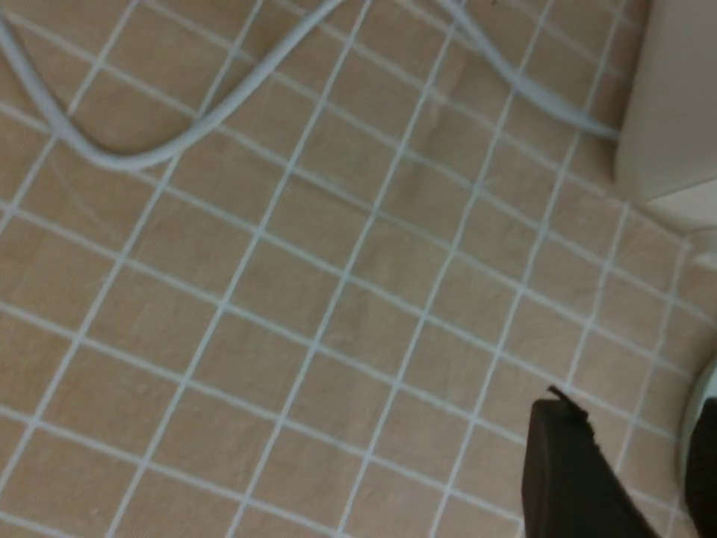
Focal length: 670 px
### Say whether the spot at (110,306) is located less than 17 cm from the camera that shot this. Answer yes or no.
no

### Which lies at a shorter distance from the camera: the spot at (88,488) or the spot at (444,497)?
the spot at (88,488)

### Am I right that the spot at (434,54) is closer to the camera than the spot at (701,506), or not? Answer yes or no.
no

